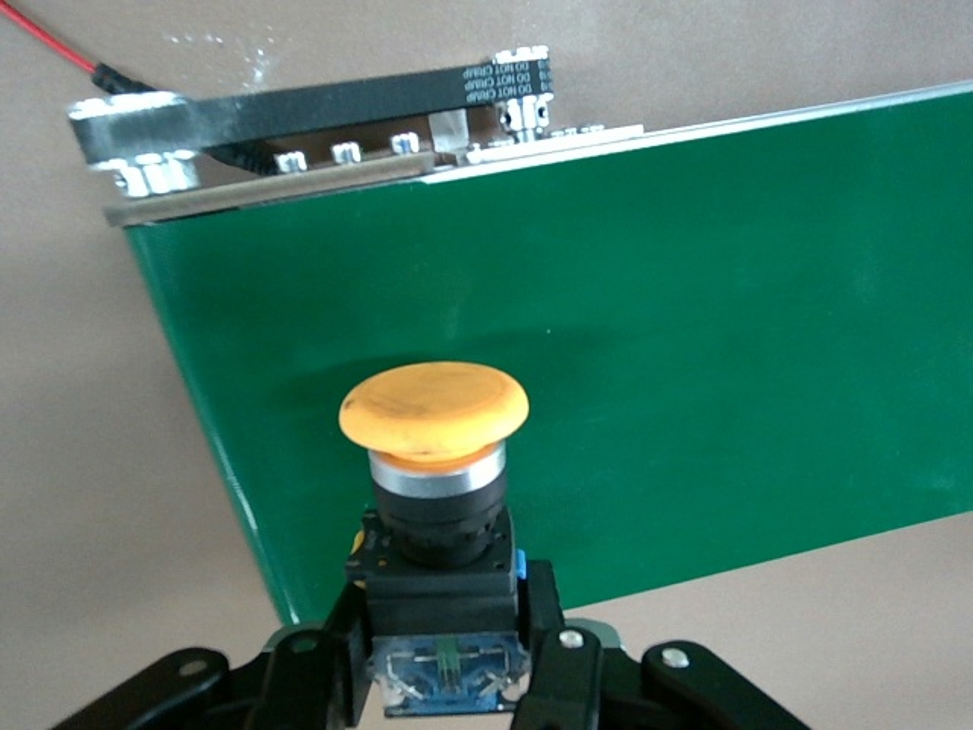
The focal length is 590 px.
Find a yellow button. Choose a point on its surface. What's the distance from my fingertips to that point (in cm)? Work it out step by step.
Where the fingertips would meet: at (454, 594), depth ≈ 16.4 cm
Yellow button: at (427, 411), depth ≈ 11.6 cm
Ahead = object depth - fingertip depth = 11.6 - 16.4 = -4.8 cm
Right of the fingertips ≈ -0.2 cm
Down from the fingertips ≈ -5.4 cm
Distance = sqrt(ahead^2 + right^2 + down^2) = sqrt((-4.8)^2 + (-0.2)^2 + (-5.4)^2) = 7.2 cm
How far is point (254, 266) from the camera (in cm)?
14.8
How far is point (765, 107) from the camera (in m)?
0.221
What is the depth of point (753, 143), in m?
0.155
